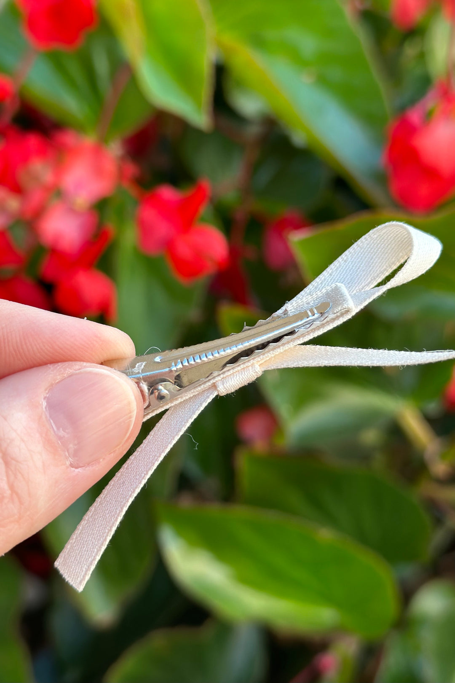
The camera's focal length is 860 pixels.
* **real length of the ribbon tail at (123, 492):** 1.5 inches
